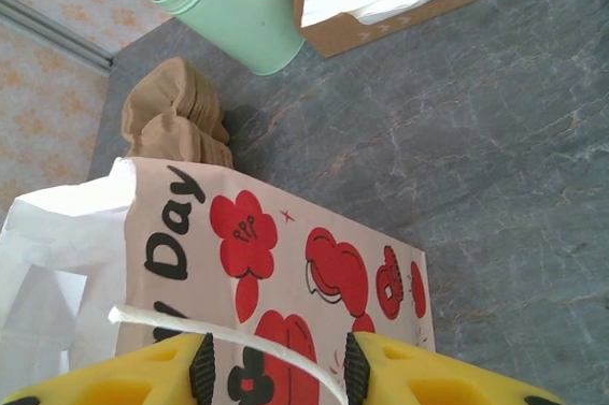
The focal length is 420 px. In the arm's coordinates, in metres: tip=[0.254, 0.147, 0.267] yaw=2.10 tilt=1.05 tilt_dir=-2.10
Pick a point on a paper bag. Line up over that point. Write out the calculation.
Paper bag: pixel (228, 250)
Going straight down, the gripper lands at: (531, 361)
Gap right in the picture ≈ -0.058 m
Gap up in the picture ≈ 0.041 m
Picture right, in the arm's axes = (cos(yaw), sin(yaw)) = (cos(2.10), sin(2.10)) = (-0.505, 0.863)
Picture up, in the arm's axes = (-sin(yaw), cos(yaw)) = (-0.863, -0.505)
Move = gap right · picture right + gap up · picture up = -0.058 · (-0.505, 0.863) + 0.041 · (-0.863, -0.505) = (-0.006, -0.071) m
Target = tip + move = (0.254, 0.147) + (-0.006, -0.071) = (0.248, 0.076) m
Length of the move = √((-0.006)² + (-0.071)²) = 0.071 m
Lined up to begin with (within 0.02 m)? 0.071 ≥ 0.02, so no
